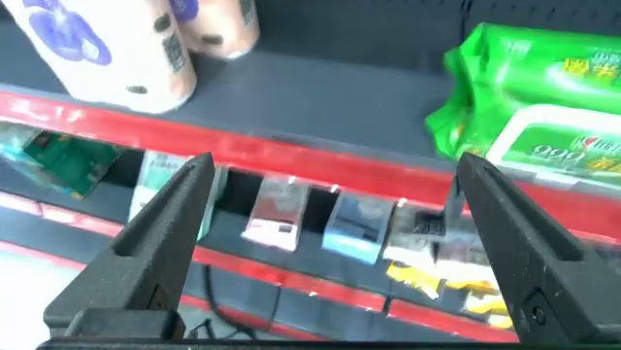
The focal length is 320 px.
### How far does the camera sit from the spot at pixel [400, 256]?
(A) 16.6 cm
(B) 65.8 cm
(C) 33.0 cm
B

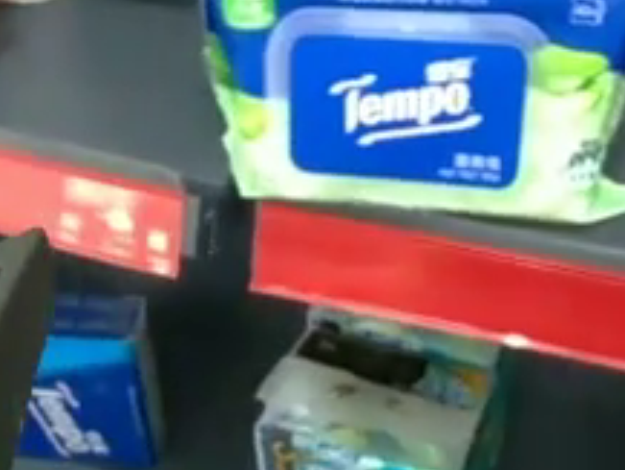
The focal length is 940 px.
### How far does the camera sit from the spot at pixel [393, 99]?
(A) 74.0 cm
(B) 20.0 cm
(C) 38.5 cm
C

